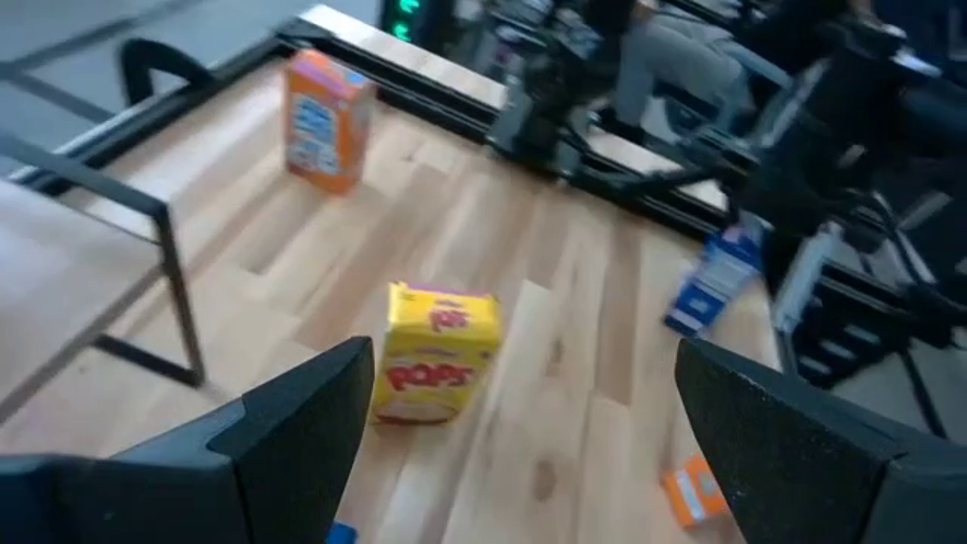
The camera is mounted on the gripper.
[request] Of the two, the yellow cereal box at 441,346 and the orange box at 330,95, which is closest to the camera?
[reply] yellow cereal box
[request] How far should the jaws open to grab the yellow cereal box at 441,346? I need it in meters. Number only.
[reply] 0.069
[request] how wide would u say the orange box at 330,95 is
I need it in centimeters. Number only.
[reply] 8.0
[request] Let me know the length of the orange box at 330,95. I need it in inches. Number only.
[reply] 5.0
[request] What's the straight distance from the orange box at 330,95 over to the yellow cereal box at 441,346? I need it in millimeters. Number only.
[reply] 271
